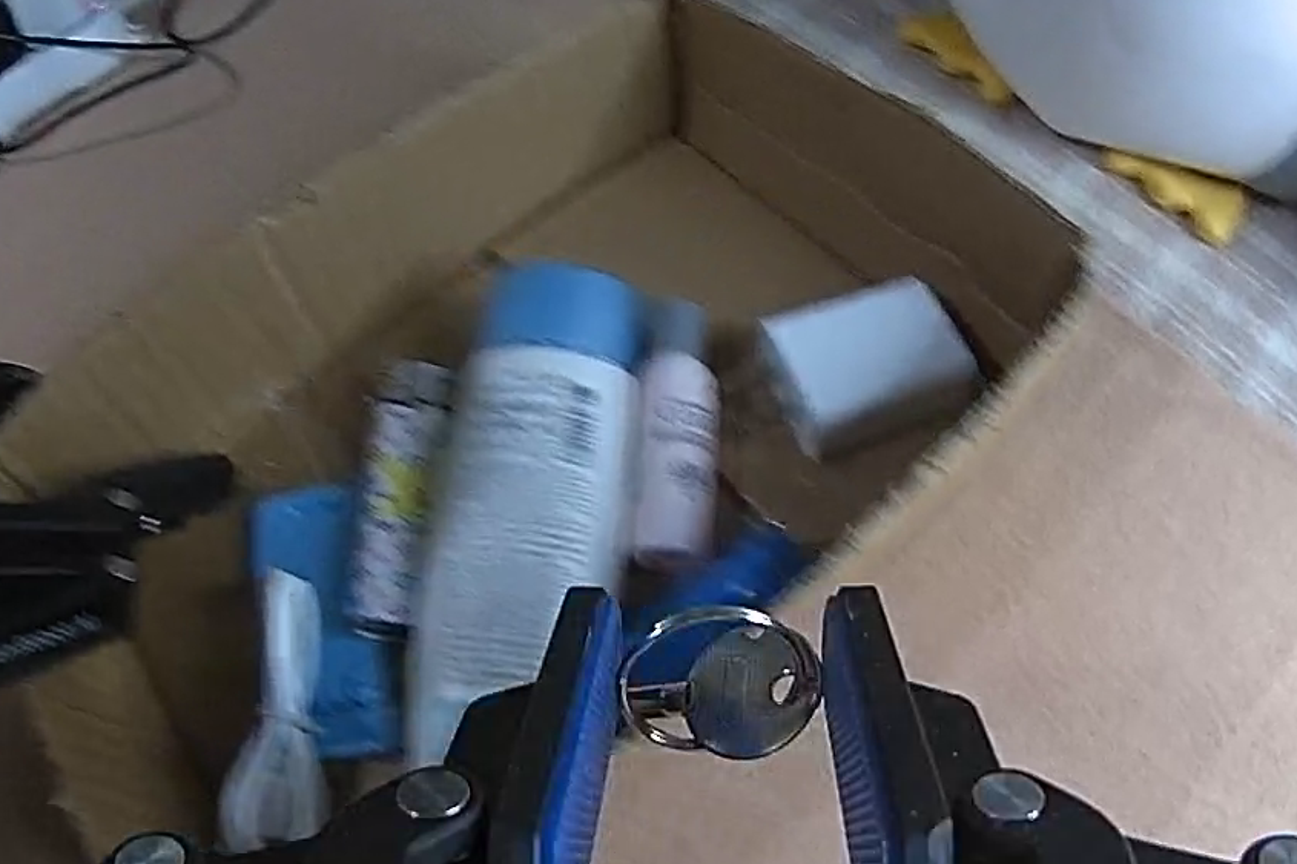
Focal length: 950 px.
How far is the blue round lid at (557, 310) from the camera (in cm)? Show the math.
Real span ≈ 4.4 cm
Endpoints: (486, 301), (643, 322)
Span in pixels = √((643 − 486)² + (322 − 301)²) = 158 px
Distance from the camera = focal length × real span ÷ span in pixels = 950 × 4.4 ÷ 158 = 26.5 cm
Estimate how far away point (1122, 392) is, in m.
0.270
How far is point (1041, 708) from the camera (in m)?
0.220
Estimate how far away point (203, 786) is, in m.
0.207
